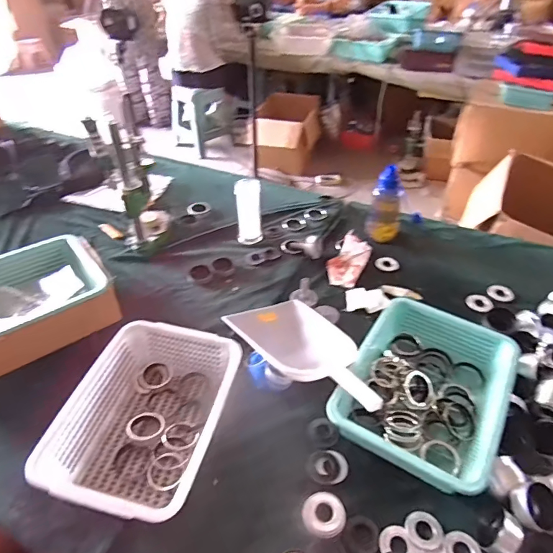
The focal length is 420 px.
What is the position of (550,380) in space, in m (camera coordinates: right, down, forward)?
(0.548, 0.208, 0.841)

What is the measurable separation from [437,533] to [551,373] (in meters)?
0.426

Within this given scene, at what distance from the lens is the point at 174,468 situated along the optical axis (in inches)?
29.36

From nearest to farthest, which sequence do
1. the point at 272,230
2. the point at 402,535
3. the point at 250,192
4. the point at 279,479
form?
the point at 402,535 → the point at 279,479 → the point at 250,192 → the point at 272,230

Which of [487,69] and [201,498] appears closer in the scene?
[201,498]

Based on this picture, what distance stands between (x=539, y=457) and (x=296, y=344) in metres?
0.484

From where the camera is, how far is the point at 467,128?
6.585ft

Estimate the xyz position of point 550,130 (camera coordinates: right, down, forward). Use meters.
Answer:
(1.180, -0.631, 1.815)

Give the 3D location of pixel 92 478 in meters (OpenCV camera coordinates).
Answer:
(-0.320, 0.351, 0.731)

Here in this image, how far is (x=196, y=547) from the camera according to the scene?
26.01 inches

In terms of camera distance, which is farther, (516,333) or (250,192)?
(250,192)

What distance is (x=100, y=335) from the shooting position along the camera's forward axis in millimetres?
935

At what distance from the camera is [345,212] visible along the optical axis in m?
1.346

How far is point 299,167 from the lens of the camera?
2.585m

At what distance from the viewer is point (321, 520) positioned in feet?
2.214

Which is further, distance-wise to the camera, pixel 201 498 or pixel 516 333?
pixel 516 333

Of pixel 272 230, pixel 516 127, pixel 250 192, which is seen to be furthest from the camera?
pixel 516 127

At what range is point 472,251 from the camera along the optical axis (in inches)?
49.65

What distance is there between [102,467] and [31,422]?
6.71 inches

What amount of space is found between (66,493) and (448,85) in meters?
2.408

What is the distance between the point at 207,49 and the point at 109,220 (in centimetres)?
140.6

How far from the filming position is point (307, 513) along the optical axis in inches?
26.60

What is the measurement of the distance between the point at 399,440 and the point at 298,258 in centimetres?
55.8
